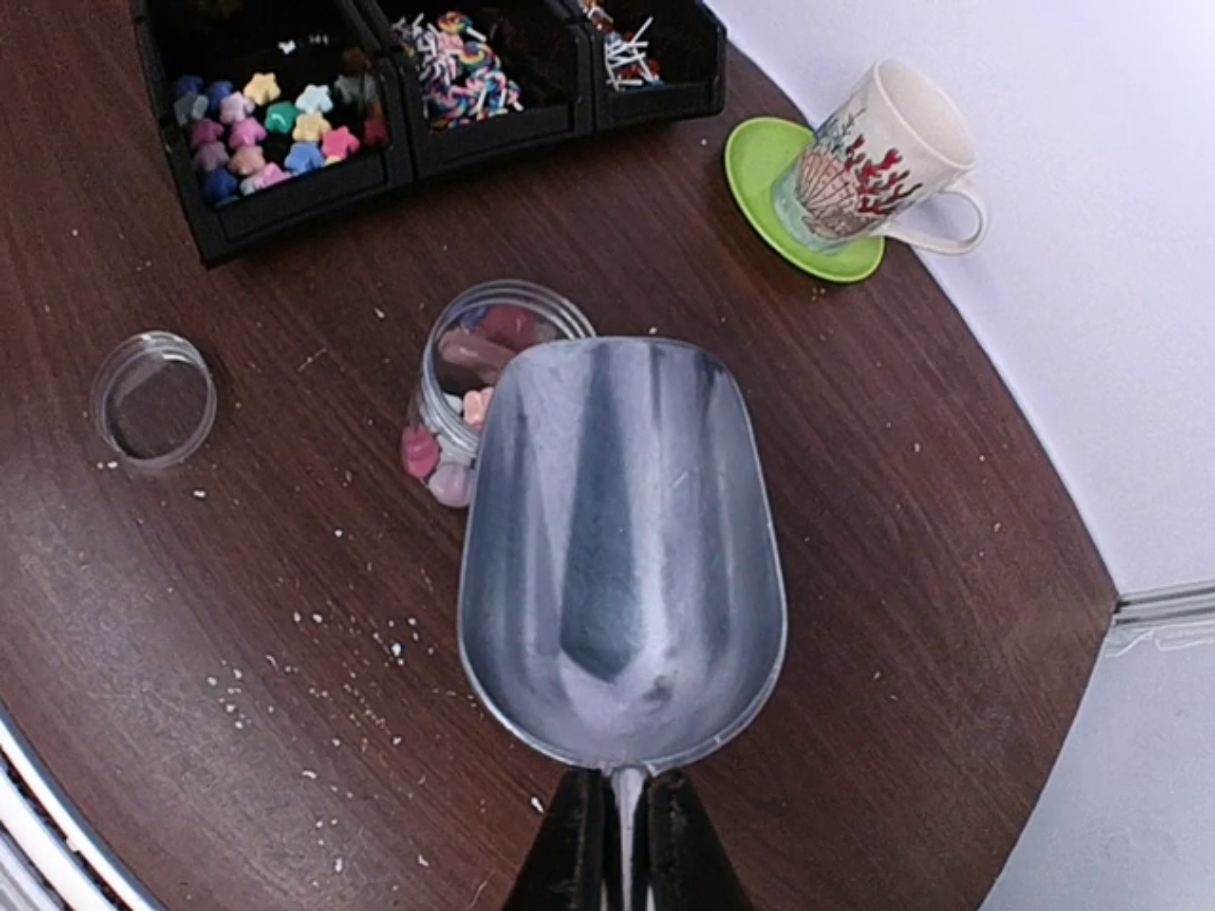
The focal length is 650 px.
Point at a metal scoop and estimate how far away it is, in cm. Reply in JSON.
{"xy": [627, 625], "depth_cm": 12.0}
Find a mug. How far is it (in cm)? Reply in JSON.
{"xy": [897, 147], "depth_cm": 33.8}
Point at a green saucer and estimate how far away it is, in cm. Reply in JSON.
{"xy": [766, 143], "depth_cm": 45.9}
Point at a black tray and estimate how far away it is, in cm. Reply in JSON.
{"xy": [179, 38], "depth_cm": 27.0}
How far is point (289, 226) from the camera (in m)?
0.282
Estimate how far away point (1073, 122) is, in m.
0.363
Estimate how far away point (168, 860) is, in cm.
20.8
